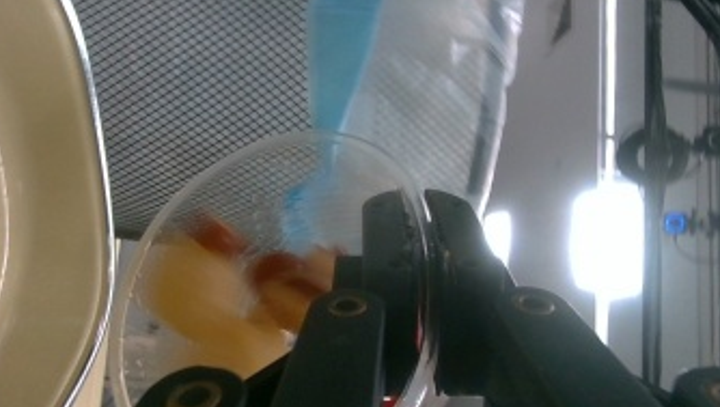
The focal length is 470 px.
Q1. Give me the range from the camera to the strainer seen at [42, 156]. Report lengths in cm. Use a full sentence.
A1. The camera sees the strainer seen at [42, 156] at a depth of 15 cm.

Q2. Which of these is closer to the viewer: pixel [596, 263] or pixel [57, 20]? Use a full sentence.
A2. In this photo, of pixel [596, 263] and pixel [57, 20], the one closer to the camera is pixel [57, 20].

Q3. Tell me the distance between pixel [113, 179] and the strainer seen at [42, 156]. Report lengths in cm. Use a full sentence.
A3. The distance separating pixel [113, 179] and the strainer seen at [42, 156] is roughly 7 cm.

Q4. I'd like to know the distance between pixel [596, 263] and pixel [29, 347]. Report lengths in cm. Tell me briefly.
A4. The Euclidean distance from pixel [596, 263] to pixel [29, 347] measures 200 cm.

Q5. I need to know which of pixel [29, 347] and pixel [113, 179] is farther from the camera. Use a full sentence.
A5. Of pixel [29, 347] and pixel [113, 179], the more remote from the camera is pixel [113, 179].

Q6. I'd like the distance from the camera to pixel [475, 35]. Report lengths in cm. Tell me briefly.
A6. From the lens, pixel [475, 35] is about 17 cm away.

